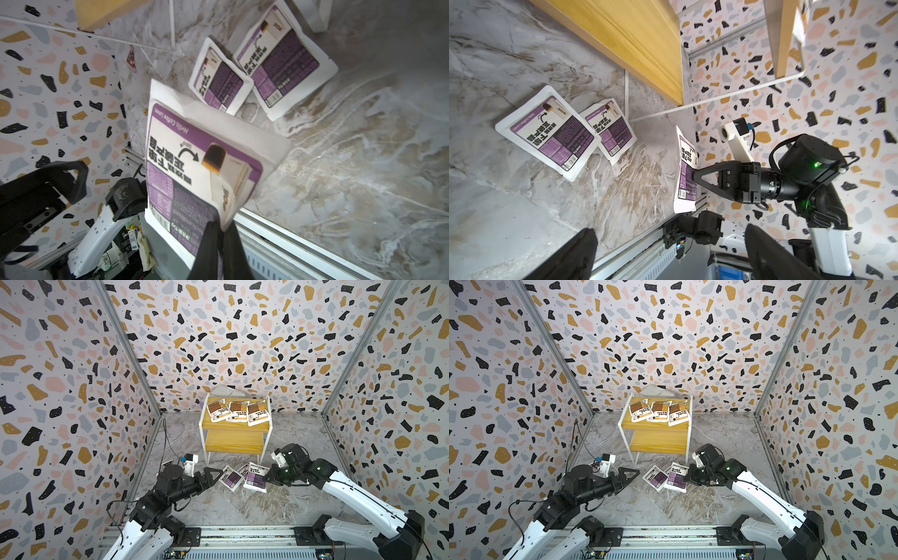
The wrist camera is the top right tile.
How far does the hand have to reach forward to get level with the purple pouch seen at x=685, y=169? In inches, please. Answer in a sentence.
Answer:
The approach depth from the fingertips to the purple pouch seen at x=685, y=169 is about 5.5 inches.
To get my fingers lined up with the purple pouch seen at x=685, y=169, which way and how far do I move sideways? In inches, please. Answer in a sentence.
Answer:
With respect to the gripper tips, the lateral displacement of the purple pouch seen at x=685, y=169 is 0.9 inches to the right.
